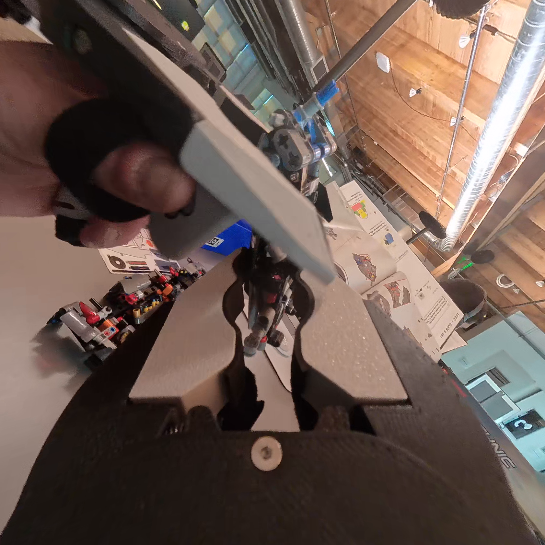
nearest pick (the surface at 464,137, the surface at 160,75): The surface at 160,75.
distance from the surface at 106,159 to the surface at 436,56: 4.84 m.
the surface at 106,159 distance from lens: 0.08 m.
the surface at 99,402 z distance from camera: 0.06 m.
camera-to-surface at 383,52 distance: 3.78 m.
